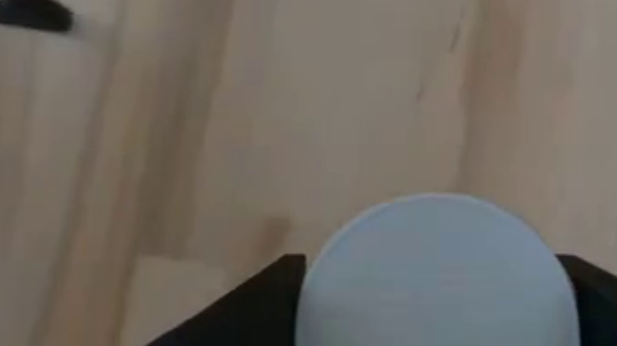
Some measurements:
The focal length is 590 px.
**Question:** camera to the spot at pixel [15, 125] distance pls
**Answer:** about 283 mm

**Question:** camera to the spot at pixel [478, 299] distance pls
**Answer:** about 88 mm

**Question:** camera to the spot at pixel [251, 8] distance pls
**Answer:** about 273 mm

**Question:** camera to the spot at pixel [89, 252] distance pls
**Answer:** about 274 mm

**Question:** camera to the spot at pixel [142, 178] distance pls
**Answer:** about 273 mm

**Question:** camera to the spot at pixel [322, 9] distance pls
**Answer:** about 268 mm

